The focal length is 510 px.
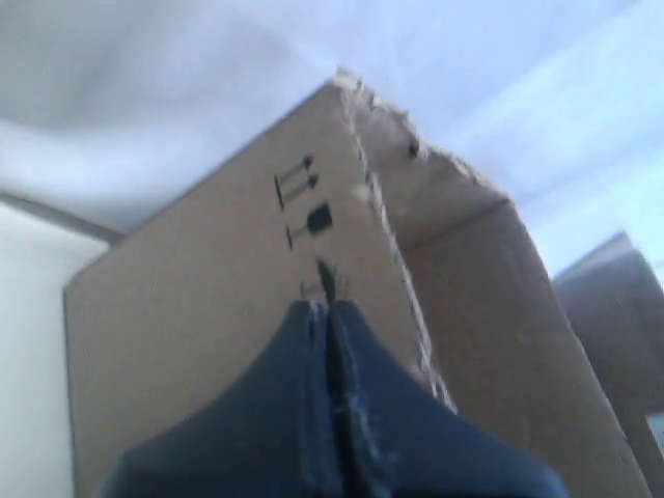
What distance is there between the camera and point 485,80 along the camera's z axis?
30.4 cm

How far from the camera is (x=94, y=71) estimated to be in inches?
9.62

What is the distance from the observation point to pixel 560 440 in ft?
0.991

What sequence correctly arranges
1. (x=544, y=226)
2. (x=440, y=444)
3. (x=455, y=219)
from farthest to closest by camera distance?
(x=544, y=226), (x=455, y=219), (x=440, y=444)

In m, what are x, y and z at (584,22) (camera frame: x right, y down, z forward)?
(0.141, -0.113, 0.286)

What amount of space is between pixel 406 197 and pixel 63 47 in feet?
0.627

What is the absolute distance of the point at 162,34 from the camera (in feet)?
0.767

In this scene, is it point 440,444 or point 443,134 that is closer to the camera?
point 440,444

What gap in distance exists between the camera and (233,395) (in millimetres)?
74

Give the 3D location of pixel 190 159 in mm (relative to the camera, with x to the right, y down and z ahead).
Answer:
(-82, -39, 299)

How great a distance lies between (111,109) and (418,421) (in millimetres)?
247

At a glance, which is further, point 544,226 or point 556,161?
point 544,226

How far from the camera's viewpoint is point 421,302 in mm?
372

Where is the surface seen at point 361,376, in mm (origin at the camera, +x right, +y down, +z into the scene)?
(5, 24, 83)

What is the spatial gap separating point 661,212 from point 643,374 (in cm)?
31.3

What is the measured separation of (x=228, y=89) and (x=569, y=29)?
0.191 m

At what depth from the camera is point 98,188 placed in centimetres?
30.6

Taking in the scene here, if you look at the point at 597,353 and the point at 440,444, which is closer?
the point at 440,444

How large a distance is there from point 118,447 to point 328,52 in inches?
8.36

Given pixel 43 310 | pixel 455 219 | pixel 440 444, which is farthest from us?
pixel 455 219

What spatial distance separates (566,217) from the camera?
488mm

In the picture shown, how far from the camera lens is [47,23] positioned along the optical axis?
0.219 m

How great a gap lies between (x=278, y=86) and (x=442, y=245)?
0.565 ft
